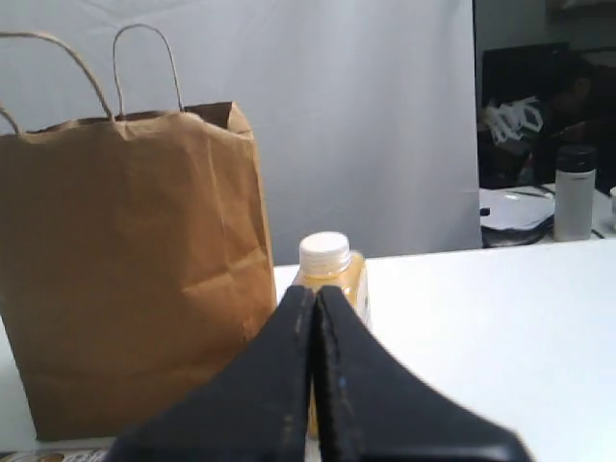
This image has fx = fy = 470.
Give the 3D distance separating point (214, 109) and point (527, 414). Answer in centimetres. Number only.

41.1

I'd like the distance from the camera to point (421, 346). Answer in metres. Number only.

0.503

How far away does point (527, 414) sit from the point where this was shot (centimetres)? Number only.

40.1

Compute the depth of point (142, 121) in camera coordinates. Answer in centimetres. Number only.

35.8

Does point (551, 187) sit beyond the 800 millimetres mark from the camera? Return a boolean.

True

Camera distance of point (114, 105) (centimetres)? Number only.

102.3

